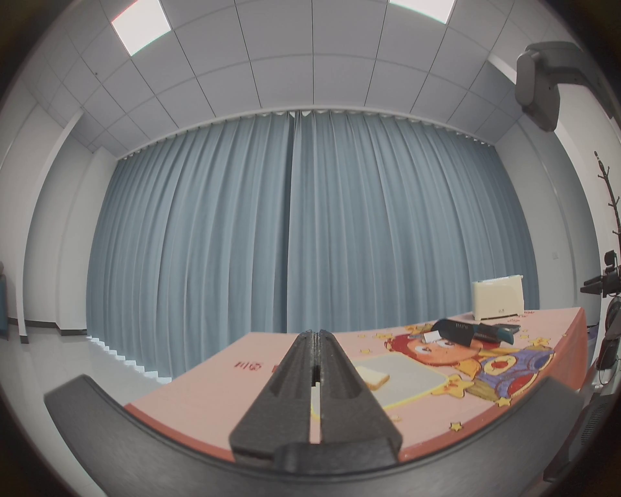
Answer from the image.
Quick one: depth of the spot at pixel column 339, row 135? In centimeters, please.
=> 152.0 centimeters
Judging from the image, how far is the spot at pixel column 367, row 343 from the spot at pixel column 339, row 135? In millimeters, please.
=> 1809 millimeters
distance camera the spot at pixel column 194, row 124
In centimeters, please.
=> 159.3 centimeters
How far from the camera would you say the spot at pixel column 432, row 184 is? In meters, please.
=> 1.360 meters
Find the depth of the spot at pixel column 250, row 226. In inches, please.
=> 50.4 inches
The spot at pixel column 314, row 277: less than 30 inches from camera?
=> no
